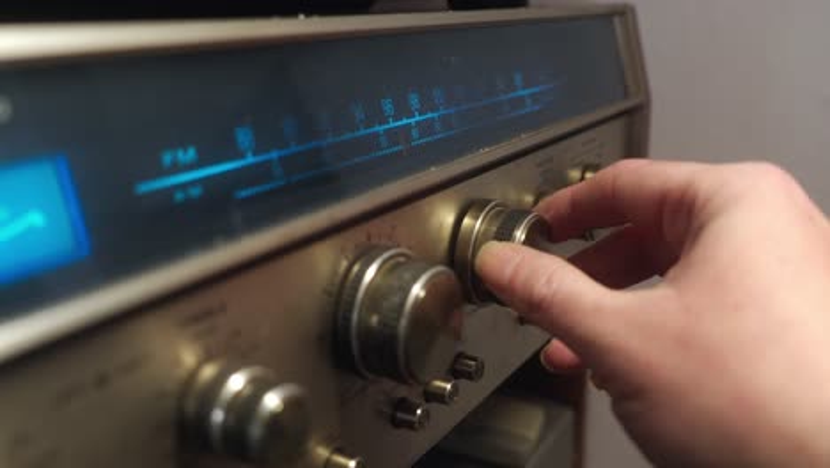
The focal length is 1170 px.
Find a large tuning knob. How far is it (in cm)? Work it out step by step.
Location: (399, 316)
Edges: (368, 252), (430, 382)
Apparent span = sqrt((430 - 368)**2 + (382 - 252)**2) = 144 px
Real span ~ 4.3 cm
Depth = focal length * real span / apparent span = 1170 * 4.3 / 144 = 34.9 cm
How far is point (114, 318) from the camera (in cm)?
29.1
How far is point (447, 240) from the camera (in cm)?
40.1
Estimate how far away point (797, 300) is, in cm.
34.8
